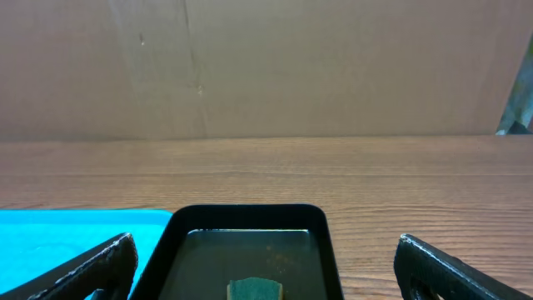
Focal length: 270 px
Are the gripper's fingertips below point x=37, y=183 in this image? yes
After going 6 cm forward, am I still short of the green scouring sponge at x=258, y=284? yes
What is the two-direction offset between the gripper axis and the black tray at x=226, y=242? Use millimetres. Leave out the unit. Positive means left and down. (48, 176)
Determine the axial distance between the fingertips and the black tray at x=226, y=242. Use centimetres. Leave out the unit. 18.7
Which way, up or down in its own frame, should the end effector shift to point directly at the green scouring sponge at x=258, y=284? down
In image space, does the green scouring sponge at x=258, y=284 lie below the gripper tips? yes
